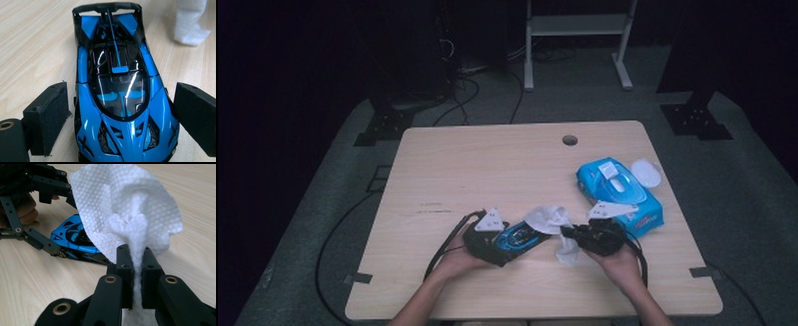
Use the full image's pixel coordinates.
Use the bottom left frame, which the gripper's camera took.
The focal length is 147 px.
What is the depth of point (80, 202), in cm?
14.4
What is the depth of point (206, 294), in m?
0.144
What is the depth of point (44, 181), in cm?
19.5
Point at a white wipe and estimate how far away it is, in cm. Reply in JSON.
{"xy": [126, 208], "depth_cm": 11.4}
